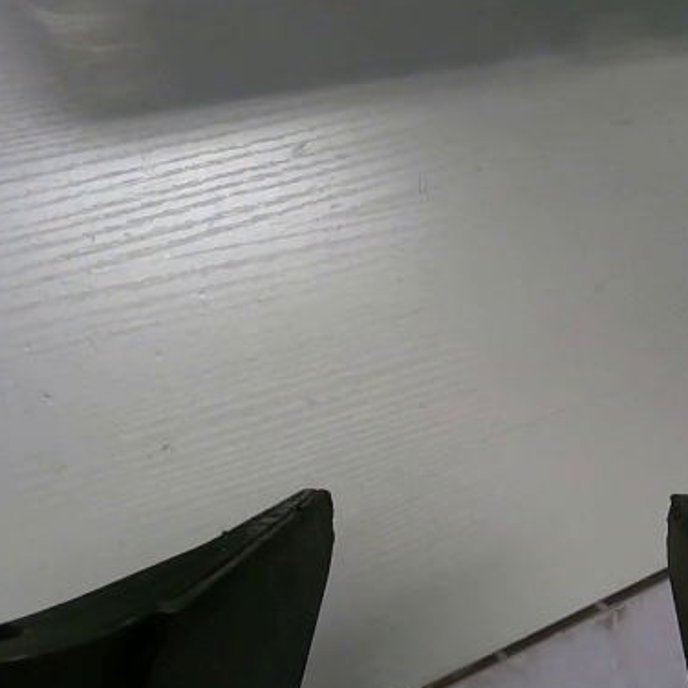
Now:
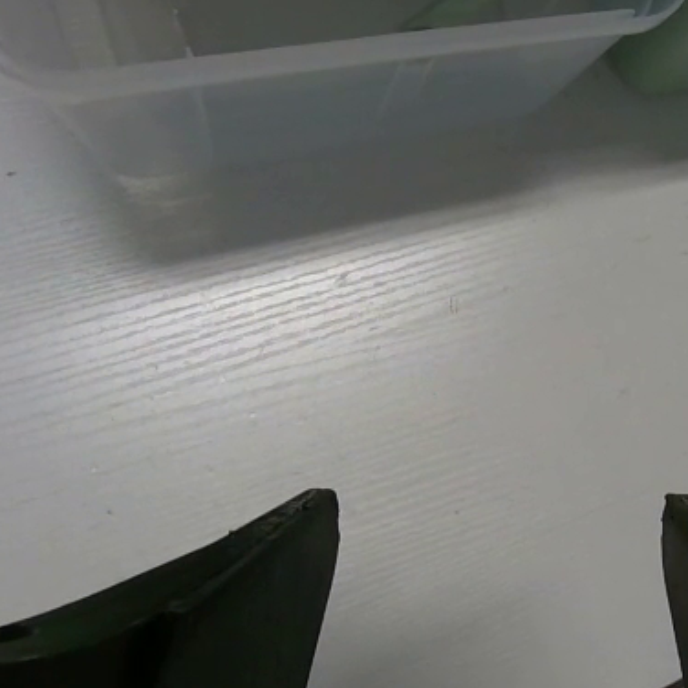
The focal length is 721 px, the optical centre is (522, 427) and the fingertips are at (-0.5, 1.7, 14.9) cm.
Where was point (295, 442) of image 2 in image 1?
[250, 327]
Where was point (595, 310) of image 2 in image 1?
[573, 197]
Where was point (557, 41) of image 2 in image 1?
out of view
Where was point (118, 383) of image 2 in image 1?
[49, 254]
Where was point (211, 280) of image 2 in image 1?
[152, 142]
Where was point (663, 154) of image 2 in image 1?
[652, 28]
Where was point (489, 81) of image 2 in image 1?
out of view
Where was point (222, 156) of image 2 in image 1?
out of view
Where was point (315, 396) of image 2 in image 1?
[271, 277]
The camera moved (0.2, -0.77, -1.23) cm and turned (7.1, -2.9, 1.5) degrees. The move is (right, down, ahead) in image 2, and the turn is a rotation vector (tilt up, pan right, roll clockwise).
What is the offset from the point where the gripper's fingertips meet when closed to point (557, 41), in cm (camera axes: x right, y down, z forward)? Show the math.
Same point in image 1: out of view, so can't triangulate
Depth by eye ≈ 22.9 cm
Right of the camera = (x − centre x) × depth / focal length = (557 − 522) × 22.9 / 721 = 1.1 cm
Down from the camera = (y − centre y) × depth / focal length = (41 − 427) × 22.9 / 721 = -12.3 cm
From the fingertips = (right, down, depth) − fingertips = (1.1, -12.3, 22.9) − (-0.5, 1.7, 14.9) = (1.6, -14.0, 8.0) cm
Between the fingers? no
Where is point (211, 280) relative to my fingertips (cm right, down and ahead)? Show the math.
Same point in image 1: (152, 142)
Lens distortion: small, but the shift is too small to rely on once the turn is undone
Depth by eye ≈ 28.4 cm
Right of the camera = (x − centre x) × depth / focal length = (211 − 522) × 28.4 / 721 = -12.3 cm
Down from the camera = (y − centre y) × depth / focal length = (280 − 427) × 28.4 / 721 = -5.8 cm
From the fingertips = (right, down, depth) − fingertips = (-12.3, -5.8, 28.4) − (-0.5, 1.7, 14.9) = (-11.8, -7.5, 13.5) cm
Between the fingers? no
